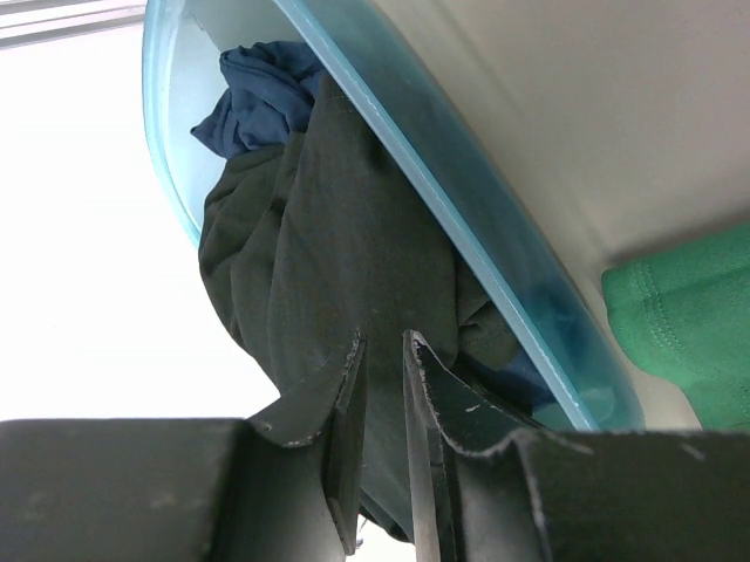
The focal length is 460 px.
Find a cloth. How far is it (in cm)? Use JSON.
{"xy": [266, 102], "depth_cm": 25.5}
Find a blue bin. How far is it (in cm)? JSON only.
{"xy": [391, 67], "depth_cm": 21.0}
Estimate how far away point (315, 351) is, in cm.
21.1
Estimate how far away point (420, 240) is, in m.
0.183
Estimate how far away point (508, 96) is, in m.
0.202
